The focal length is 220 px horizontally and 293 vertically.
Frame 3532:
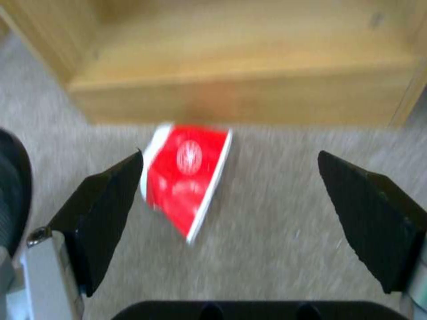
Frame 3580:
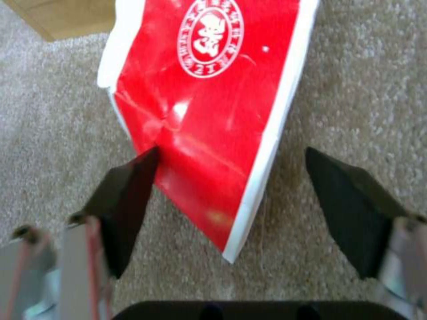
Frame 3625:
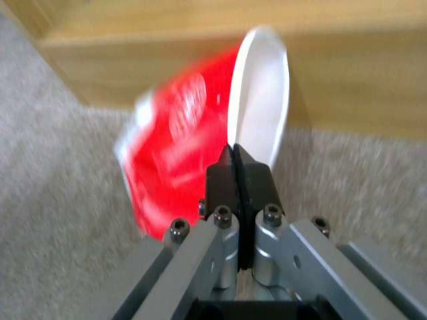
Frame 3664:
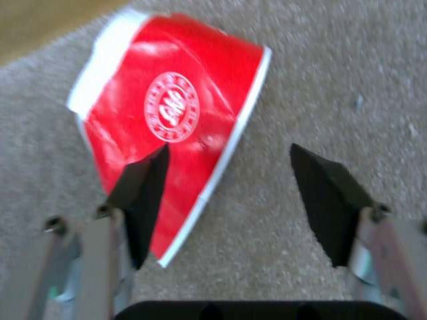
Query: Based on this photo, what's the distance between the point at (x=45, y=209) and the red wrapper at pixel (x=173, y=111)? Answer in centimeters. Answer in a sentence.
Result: The distance from the point at (x=45, y=209) to the red wrapper at pixel (x=173, y=111) is 19.7 centimeters.
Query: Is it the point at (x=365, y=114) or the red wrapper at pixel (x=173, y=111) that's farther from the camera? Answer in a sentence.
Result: Looking at the point at (x=365, y=114) and the red wrapper at pixel (x=173, y=111), the one further back is the point at (x=365, y=114).
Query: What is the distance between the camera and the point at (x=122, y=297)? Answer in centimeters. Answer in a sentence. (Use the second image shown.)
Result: The point at (x=122, y=297) lies at roughly 16.6 centimeters from the camera.
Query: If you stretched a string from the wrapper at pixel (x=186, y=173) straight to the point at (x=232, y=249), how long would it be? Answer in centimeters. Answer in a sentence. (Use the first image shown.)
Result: The point at (x=232, y=249) lies at a distance from the wrapper at pixel (x=186, y=173) of about 11.3 centimeters.
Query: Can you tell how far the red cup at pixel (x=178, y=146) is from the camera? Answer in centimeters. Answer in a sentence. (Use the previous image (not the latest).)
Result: The depth at the red cup at pixel (x=178, y=146) is 16.6 centimeters.
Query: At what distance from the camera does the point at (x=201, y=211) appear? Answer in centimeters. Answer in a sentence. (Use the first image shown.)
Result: From where the picture was taken, the point at (x=201, y=211) is about 31.5 centimeters away.
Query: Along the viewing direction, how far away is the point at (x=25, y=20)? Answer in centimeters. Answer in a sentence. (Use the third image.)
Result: From the lens, the point at (x=25, y=20) is about 26.1 centimeters away.
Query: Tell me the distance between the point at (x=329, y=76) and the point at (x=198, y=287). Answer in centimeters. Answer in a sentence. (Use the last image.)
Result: The distance of the point at (x=329, y=76) from the point at (x=198, y=287) is about 18.9 centimeters.
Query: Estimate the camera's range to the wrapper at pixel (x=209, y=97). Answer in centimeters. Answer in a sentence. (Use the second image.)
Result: The wrapper at pixel (x=209, y=97) appears at a camera distance of 11.8 centimeters.
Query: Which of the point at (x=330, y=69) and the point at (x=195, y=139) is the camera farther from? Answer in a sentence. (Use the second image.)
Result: In terms of distance to the camera, between the point at (x=330, y=69) and the point at (x=195, y=139) the larger belongs to the point at (x=330, y=69).
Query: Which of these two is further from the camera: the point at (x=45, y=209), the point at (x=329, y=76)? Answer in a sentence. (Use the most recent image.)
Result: Checking the point at (x=45, y=209) against the point at (x=329, y=76), the farther from the camera turns out to be the point at (x=45, y=209).
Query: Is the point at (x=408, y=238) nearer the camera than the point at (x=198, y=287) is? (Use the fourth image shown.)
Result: Yes
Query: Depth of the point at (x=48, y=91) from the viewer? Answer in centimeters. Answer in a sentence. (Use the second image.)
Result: From the lens, the point at (x=48, y=91) is about 27.2 centimeters away.
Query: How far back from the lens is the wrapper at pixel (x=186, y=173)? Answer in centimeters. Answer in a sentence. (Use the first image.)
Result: The distance from the camera to the wrapper at pixel (x=186, y=173) is 33.3 centimeters.
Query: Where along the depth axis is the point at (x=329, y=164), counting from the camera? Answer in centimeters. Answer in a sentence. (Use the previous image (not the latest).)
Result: The camera is separated from the point at (x=329, y=164) by 22.0 centimeters.
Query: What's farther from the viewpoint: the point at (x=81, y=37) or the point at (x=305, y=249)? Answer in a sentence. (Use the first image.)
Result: In terms of distance to the camera, between the point at (x=81, y=37) and the point at (x=305, y=249) the larger belongs to the point at (x=81, y=37).
